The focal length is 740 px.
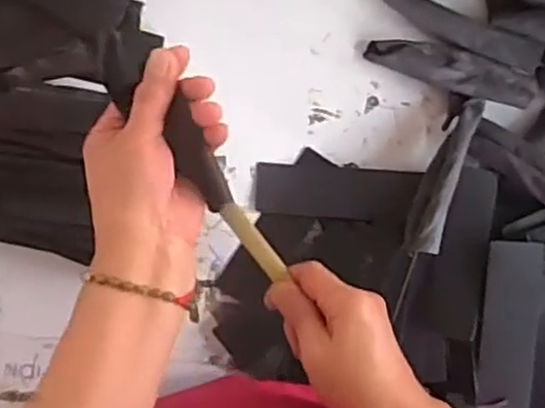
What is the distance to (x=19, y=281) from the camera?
0.66m

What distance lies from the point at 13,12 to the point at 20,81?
6.0 centimetres

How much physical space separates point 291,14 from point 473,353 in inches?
13.64

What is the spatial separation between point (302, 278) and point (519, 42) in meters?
0.31

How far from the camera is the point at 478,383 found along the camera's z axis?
25.30 inches

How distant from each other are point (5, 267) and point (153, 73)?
0.29 meters

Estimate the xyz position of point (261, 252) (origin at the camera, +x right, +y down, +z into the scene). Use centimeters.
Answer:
(-0.7, 3.3, 50.3)

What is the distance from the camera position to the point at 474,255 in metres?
0.64

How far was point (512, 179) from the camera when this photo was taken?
65.6cm

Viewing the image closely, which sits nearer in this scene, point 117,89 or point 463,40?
point 117,89

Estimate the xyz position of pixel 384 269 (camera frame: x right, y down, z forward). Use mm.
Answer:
(100, 58, 651)

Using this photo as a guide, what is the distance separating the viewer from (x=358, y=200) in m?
0.67

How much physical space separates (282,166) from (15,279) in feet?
0.83

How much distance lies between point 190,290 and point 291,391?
141 mm

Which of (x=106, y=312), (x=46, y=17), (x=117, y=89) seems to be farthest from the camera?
(x=46, y=17)

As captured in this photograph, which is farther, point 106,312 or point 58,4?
point 58,4

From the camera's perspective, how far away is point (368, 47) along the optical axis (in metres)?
0.67

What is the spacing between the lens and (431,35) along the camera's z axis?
26.13 inches

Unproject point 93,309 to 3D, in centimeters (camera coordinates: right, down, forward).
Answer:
(-10.0, 5.9, 42.0)

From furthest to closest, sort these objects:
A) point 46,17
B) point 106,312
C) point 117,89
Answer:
point 46,17 → point 117,89 → point 106,312

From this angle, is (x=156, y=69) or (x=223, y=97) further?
(x=223, y=97)

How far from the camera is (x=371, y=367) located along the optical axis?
1.475 ft

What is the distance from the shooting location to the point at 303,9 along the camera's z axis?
672 millimetres
